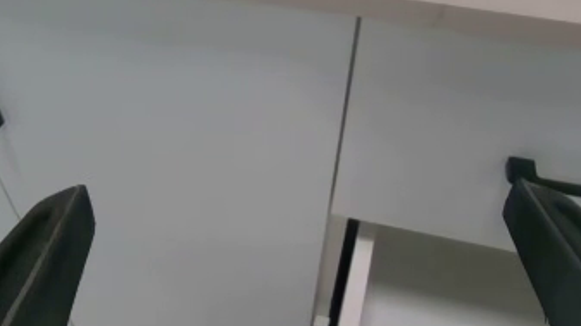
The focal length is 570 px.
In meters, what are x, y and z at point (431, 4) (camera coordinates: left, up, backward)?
(-0.082, 0.093, -0.346)

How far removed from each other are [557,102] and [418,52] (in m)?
0.100

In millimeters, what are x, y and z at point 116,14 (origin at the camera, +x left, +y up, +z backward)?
(126, 105, -403)

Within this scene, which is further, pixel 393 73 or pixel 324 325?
pixel 324 325

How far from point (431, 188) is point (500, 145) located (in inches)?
2.58

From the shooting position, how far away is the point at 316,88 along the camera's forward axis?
0.412 metres

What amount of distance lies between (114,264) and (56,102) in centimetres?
23.3

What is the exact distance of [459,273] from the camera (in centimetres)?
70.1

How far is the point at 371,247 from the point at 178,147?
0.665ft

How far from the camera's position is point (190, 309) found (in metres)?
0.665

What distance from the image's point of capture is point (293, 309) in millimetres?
618

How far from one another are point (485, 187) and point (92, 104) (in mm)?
329

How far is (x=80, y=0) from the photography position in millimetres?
401

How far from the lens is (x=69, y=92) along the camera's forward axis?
1.526 ft

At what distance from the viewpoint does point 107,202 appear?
0.557 meters

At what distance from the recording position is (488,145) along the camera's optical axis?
0.419 meters

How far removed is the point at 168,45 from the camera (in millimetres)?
412

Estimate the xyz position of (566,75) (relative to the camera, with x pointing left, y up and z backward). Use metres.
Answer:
(-0.173, 0.054, -0.368)

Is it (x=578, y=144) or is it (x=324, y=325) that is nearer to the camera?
(x=578, y=144)

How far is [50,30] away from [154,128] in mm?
109
